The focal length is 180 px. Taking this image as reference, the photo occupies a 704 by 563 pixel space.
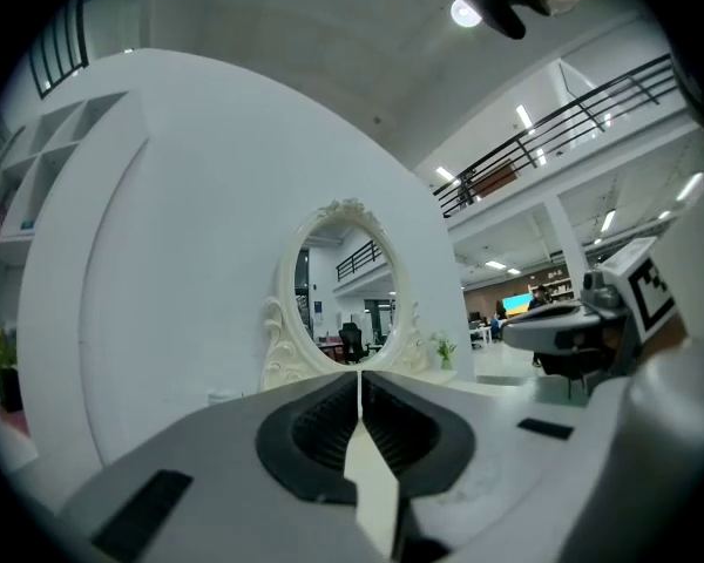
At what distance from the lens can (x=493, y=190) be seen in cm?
246.4

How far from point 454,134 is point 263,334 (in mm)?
5809

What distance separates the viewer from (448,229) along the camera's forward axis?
3134 millimetres

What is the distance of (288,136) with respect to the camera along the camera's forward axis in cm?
72.0

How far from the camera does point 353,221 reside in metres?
0.736

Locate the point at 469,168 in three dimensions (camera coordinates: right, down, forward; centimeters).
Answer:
(238.5, -231.8, 280.6)

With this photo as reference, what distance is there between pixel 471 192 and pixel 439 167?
8.761 feet

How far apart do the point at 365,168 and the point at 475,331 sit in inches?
237.32

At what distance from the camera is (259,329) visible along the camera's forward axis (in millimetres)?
482

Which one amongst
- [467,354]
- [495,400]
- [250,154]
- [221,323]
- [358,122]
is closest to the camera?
[495,400]

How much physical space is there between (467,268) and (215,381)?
5792 millimetres

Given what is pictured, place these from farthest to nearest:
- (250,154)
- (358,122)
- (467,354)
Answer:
1. (358,122)
2. (467,354)
3. (250,154)

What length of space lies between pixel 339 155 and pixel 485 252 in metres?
4.712

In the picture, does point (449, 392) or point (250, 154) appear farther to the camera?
point (250, 154)

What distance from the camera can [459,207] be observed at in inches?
124.09

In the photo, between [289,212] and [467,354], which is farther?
[467,354]

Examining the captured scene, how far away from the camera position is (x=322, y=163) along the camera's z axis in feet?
2.540

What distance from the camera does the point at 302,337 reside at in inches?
19.68

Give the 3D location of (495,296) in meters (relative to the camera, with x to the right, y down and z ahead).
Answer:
(5.074, 0.516, 5.166)

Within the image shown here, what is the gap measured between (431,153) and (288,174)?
5.026m

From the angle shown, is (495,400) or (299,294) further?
(299,294)

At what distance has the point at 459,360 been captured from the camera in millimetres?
880

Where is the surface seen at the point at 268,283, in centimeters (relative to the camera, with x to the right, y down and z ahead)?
(-26.6, 0.5, 52.9)
